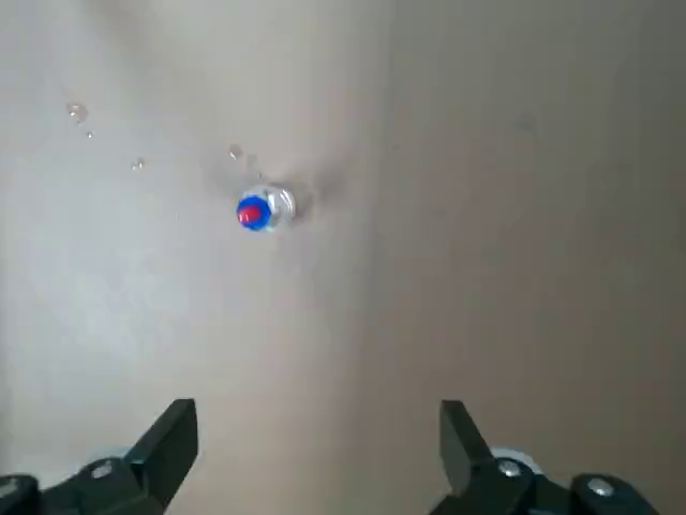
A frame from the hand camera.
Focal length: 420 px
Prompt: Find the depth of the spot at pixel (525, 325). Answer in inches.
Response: Roughly 21.8 in from the viewpoint.

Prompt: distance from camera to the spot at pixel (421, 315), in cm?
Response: Somewhere near 55.9 cm.

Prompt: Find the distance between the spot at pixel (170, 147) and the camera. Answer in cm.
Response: Roughly 53.9 cm.

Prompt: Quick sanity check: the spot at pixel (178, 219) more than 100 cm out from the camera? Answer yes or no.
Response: no

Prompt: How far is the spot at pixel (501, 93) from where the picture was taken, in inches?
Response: 20.0 in or so.

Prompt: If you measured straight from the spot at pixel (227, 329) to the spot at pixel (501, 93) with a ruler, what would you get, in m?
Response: Approximately 0.471 m.

